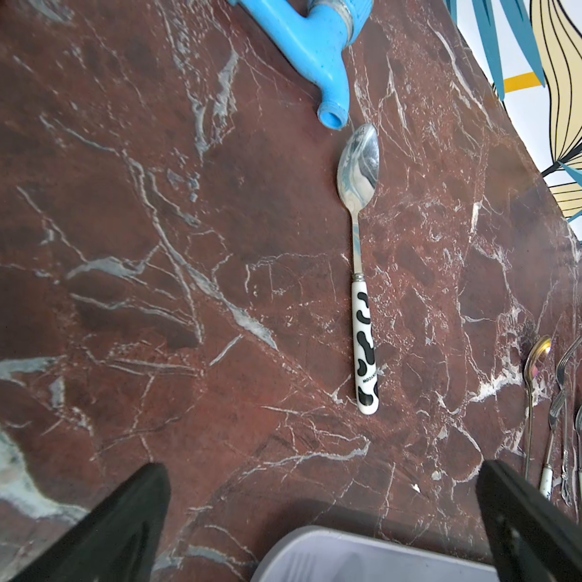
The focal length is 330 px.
- How far am I from the cow-patterned spoon at pixel (362,303), measured at the fingertips? Answer in meters. Answer in JSON.
- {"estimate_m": 0.134}
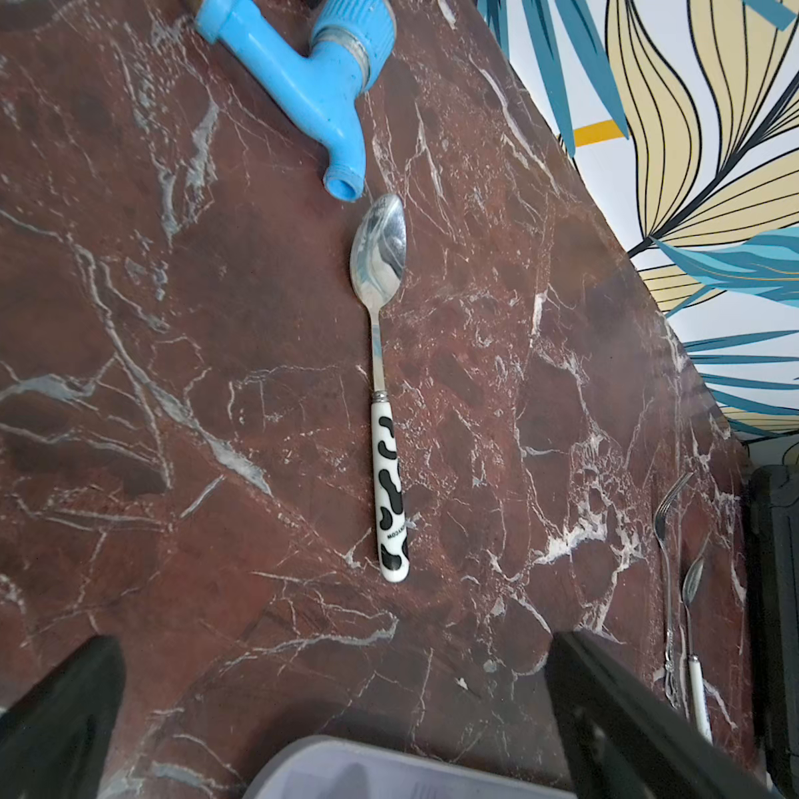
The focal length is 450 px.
- How far am I from the cow-patterned spoon at pixel (390,485), measured at the fingertips? Answer in meters. Answer in JSON.
- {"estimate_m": 0.129}
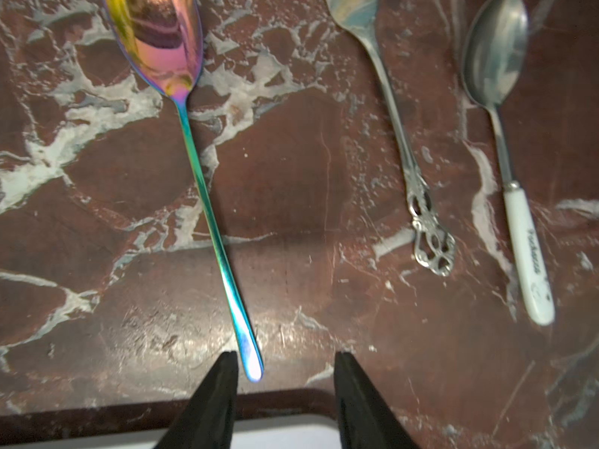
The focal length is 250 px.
- How far am I from the rainbow spoon at pixel (202,187), measured at the fingertips? Answer in meters. Answer in JSON.
- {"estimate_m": 0.090}
